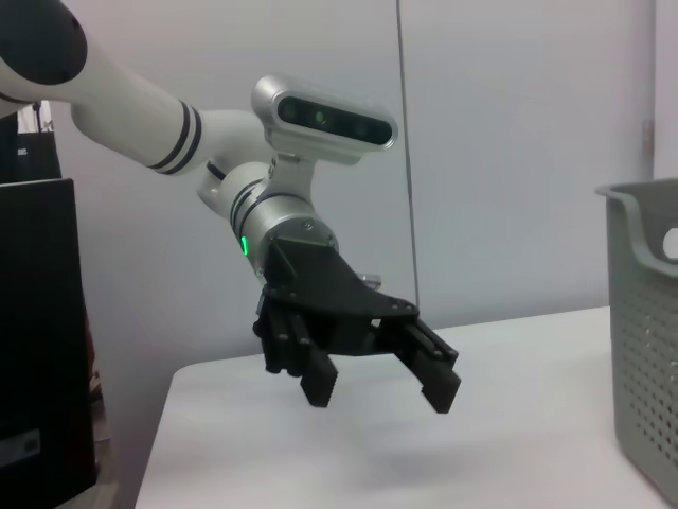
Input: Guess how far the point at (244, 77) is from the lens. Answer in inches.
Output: 28.7 inches.
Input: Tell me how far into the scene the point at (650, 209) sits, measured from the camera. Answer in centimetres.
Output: 49.2 centimetres.
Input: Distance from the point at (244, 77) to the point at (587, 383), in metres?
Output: 0.484 metres.
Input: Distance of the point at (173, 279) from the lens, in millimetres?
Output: 776 millimetres.
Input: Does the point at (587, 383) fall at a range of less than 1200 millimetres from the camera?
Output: Yes.
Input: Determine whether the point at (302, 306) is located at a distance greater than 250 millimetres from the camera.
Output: Yes.
